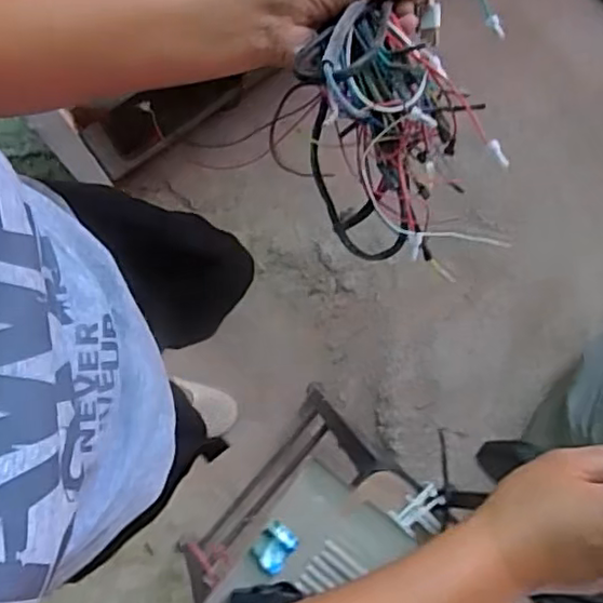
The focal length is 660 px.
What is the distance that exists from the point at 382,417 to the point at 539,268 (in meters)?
0.47

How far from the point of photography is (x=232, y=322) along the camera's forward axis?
1.43 meters

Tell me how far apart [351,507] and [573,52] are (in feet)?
4.30

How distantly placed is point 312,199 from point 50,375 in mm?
1172

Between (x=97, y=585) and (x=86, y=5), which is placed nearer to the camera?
(x=86, y=5)

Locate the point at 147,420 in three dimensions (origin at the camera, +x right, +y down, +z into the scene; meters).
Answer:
(-0.103, 0.077, 0.435)

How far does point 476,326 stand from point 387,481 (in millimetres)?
699

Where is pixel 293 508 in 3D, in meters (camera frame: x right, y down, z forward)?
(-0.011, 0.208, 0.693)

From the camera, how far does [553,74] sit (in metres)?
1.56

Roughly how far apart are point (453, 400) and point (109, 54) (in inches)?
44.34

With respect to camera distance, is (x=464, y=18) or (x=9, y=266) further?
(x=464, y=18)

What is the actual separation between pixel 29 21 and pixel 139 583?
1.22 meters

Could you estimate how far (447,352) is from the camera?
137.9 cm

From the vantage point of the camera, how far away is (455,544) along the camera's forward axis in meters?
0.41

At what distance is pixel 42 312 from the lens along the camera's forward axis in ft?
0.88

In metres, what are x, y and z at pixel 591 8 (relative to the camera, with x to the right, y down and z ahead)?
(0.681, -0.699, 1.576)

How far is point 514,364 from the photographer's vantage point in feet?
4.66

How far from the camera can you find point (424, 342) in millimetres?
1391

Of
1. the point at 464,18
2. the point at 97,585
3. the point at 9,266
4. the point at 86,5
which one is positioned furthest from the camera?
the point at 464,18

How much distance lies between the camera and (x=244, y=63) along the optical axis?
408 mm

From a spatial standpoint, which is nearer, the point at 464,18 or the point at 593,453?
the point at 593,453

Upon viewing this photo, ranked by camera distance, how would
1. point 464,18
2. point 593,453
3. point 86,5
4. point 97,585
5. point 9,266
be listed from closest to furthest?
point 9,266 < point 86,5 < point 593,453 < point 97,585 < point 464,18

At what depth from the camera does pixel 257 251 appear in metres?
1.44
